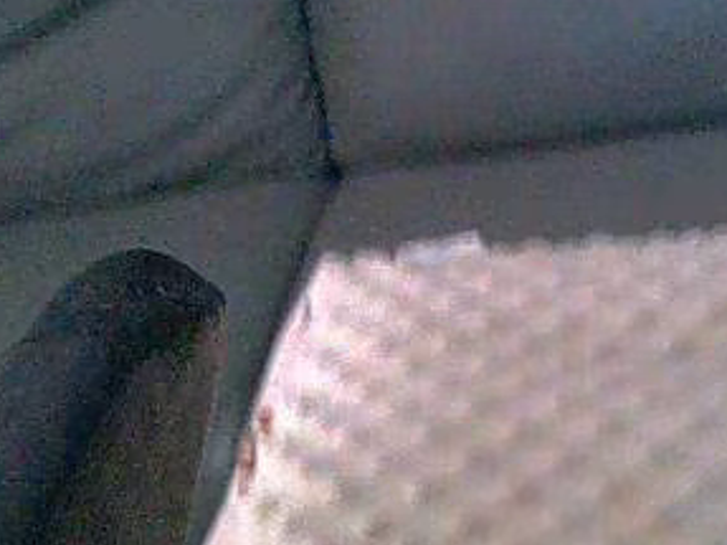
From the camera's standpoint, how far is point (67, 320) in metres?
0.088

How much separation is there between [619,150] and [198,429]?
22.57 inches

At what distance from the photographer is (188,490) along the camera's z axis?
0.326 feet

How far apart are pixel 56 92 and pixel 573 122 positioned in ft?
1.115

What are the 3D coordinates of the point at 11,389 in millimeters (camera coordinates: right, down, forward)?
(-26, 9, 78)

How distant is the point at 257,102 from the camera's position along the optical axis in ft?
2.301

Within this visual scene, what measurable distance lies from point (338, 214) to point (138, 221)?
0.419 feet

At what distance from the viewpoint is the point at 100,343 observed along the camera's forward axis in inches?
3.27

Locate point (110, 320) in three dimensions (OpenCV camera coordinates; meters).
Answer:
(-0.021, 0.004, 0.087)

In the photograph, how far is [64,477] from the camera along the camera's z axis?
2.71 inches

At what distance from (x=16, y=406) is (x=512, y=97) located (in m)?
0.614

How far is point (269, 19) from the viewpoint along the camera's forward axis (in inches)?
27.51

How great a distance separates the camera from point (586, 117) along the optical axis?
0.653 meters

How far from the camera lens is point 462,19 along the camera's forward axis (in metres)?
0.665

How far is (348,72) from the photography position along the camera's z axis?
700 mm

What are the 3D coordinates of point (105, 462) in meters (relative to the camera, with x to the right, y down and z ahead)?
(-0.018, 0.013, 0.073)
